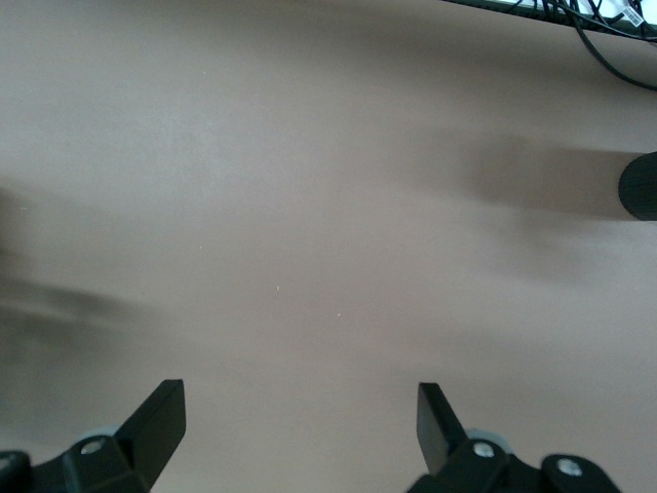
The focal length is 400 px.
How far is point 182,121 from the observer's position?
22.82 inches

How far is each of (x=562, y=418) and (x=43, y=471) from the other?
665 millimetres

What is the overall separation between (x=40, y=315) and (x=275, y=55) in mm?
531

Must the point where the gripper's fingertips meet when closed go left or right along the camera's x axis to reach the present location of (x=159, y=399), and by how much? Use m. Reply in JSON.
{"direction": "left", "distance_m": 0.047}

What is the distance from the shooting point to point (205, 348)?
1.968 ft

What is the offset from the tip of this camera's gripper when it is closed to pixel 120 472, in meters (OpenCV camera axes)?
(-0.042, -0.004, -0.066)

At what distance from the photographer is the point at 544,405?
0.583m

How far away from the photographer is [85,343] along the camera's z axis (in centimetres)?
60.7

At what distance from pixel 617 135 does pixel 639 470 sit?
0.492 metres

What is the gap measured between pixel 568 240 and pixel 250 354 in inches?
19.42

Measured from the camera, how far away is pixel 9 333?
2.002ft

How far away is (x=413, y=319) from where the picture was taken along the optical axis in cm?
58.4

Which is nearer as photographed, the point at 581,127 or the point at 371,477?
the point at 581,127

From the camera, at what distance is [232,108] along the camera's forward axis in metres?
0.575

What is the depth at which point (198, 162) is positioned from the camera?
1.911 feet

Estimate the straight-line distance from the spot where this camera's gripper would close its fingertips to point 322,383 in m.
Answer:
0.455

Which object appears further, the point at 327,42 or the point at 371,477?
the point at 371,477

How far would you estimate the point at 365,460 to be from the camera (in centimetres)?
60.0

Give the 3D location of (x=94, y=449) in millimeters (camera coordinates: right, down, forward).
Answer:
(-63, 54, 105)

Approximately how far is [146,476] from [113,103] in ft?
1.980

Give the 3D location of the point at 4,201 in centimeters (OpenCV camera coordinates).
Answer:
(-49.6, -7.0, 59.8)

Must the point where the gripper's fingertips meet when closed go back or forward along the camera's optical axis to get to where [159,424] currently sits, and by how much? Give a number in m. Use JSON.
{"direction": "back", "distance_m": 0.036}

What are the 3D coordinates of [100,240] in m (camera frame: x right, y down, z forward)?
(-0.349, -0.011, 0.596)

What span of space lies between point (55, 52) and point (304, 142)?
0.391m
